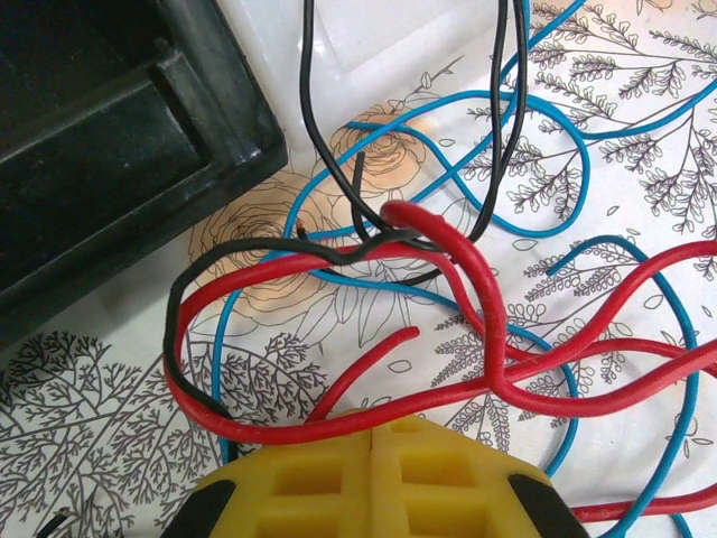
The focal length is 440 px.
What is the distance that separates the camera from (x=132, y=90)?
0.071 m

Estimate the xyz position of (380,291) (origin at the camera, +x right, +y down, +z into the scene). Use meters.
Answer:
(0.005, 0.006, 0.111)

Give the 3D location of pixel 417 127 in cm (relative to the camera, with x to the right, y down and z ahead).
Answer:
(1.6, -4.2, 12.8)

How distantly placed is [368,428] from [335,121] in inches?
2.41

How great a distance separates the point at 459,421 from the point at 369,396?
0.022 m

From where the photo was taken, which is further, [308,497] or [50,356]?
[50,356]

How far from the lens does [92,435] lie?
0.315 ft

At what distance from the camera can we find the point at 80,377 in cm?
10.0

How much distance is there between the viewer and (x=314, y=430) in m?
0.073

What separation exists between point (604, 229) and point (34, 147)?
131 mm

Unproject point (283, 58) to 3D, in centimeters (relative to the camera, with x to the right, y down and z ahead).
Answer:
(-1.4, -3.7, 7.6)

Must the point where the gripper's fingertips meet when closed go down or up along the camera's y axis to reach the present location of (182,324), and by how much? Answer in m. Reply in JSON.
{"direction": "up", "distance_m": 0.025}

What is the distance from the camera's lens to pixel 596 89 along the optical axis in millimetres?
137

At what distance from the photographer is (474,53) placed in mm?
139

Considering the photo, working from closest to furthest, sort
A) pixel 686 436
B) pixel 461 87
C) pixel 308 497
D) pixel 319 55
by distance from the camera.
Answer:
pixel 308 497
pixel 319 55
pixel 686 436
pixel 461 87

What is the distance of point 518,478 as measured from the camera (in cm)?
6.3

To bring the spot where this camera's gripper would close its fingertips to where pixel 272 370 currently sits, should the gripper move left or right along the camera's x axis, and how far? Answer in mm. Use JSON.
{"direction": "left", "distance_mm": 23}

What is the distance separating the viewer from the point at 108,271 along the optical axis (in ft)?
0.259

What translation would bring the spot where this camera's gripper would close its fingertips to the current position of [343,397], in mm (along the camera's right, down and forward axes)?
(-6, -5, 8)

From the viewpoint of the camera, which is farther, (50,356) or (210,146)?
(50,356)

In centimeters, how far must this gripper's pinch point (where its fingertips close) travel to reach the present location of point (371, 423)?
2.0

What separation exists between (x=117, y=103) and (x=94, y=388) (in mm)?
65

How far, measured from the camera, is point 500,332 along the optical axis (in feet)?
0.198

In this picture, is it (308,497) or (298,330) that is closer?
(308,497)

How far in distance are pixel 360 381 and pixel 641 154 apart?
0.108 m

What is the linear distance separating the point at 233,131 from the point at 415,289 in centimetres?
5.7

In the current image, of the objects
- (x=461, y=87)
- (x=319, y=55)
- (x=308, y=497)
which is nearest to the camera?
(x=308, y=497)
